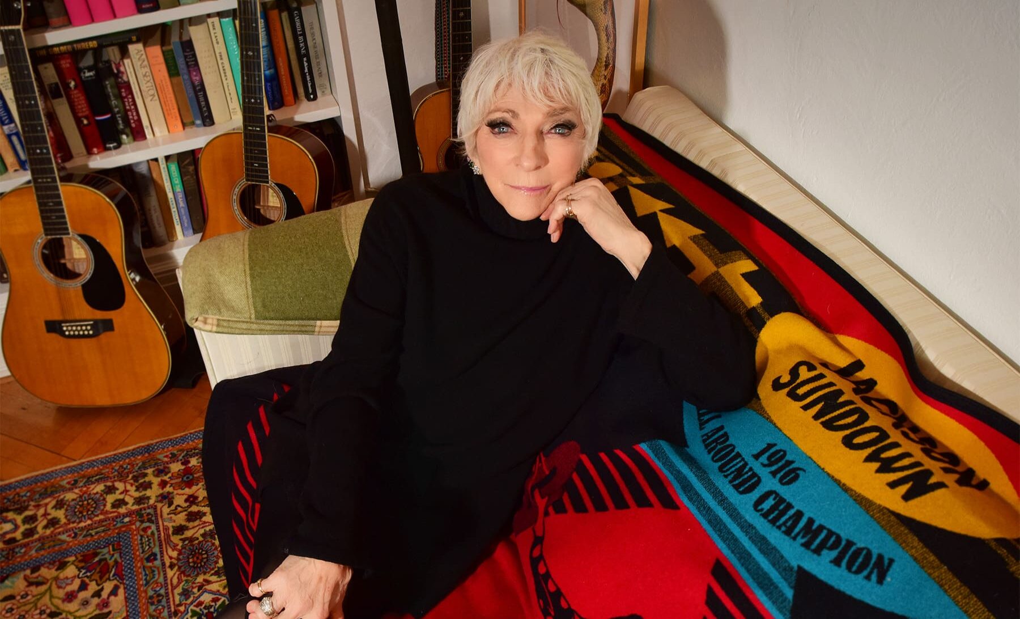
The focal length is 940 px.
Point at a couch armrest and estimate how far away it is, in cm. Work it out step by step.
Pixel: (275, 275)
Endpoints: (185, 306), (356, 247)
Apparent size = sqrt((356 - 185)^2 + (306 - 247)^2) = 181 px
Real size: about 30.8 cm
Distance = focal length * real size / apparent size = 940 * 30.8 / 181 = 160.0 cm
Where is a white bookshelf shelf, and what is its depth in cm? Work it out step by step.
Pixel: (197, 138)
Endpoints: (66, 166), (336, 103)
Apparent size = sqrt((336 - 66)^2 + (166 - 103)^2) = 277 px
Real size: about 65.6 cm
Distance = focal length * real size / apparent size = 940 * 65.6 / 277 = 222.6 cm
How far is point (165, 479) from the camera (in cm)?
199.5
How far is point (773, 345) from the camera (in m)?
1.29
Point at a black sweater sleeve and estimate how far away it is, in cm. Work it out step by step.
Pixel: (354, 395)
Endpoints: (323, 557), (385, 190)
Apparent size = sqrt((385 - 323)^2 + (557 - 190)^2) = 372 px
Real size: about 54.5 cm
Distance = focal length * real size / apparent size = 940 * 54.5 / 372 = 137.7 cm
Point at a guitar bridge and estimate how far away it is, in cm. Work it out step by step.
Pixel: (79, 327)
Endpoints: (46, 329), (112, 326)
Apparent size = sqrt((112 - 46)^2 + (329 - 326)^2) = 66 px
Real size: about 14.6 cm
Distance = focal length * real size / apparent size = 940 * 14.6 / 66 = 207.9 cm
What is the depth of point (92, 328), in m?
2.08
